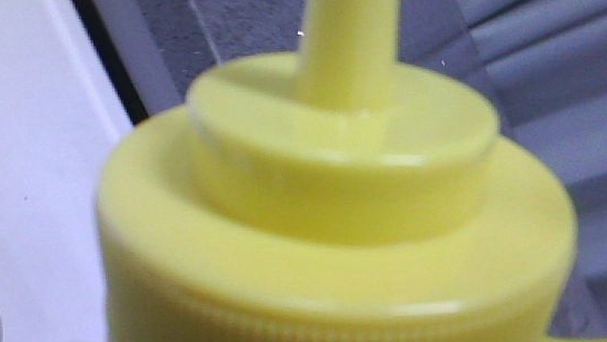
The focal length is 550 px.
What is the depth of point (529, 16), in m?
0.794
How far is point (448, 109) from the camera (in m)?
0.067
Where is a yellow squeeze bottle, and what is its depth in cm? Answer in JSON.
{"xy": [338, 260], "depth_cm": 5.6}
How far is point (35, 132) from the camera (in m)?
0.325
